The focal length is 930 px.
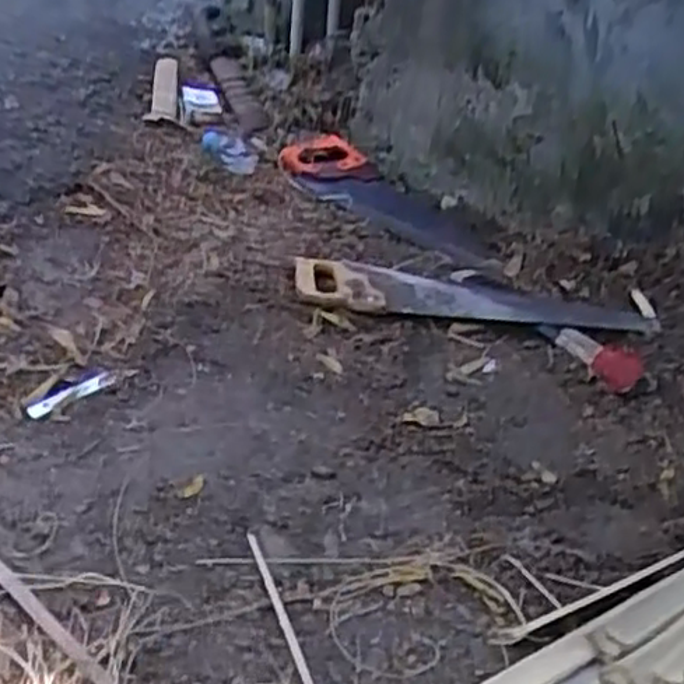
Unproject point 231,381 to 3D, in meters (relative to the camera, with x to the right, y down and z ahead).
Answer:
(-0.142, 0.050, 1.194)

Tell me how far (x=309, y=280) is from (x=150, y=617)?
0.652m

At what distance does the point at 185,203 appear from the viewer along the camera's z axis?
5.103 ft

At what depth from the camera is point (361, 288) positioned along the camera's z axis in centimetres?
136.9

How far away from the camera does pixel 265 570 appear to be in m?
0.936

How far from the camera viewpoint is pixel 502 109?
5.145 ft

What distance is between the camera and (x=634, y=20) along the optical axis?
4.611ft

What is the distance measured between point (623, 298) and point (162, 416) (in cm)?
71.0

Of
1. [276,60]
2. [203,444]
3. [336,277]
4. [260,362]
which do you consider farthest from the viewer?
[276,60]

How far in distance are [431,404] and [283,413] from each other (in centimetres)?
19.4

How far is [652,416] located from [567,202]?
434 millimetres

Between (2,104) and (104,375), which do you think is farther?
(2,104)

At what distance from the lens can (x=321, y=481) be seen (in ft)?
3.477

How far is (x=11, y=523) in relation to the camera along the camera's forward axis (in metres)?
0.935

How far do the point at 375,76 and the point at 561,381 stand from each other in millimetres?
771

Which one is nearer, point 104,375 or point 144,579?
point 144,579

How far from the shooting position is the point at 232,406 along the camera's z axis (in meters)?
1.140

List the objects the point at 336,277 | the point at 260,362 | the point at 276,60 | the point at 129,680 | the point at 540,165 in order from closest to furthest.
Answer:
the point at 129,680 → the point at 260,362 → the point at 336,277 → the point at 540,165 → the point at 276,60

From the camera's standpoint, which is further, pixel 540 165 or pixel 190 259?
pixel 540 165

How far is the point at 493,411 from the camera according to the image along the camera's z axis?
3.938 ft

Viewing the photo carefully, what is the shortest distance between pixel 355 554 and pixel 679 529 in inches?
14.89

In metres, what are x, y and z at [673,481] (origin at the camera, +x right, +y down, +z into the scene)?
(0.394, 0.166, 1.130)

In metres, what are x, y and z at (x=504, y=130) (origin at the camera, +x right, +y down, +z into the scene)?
(0.274, -0.358, 1.594)
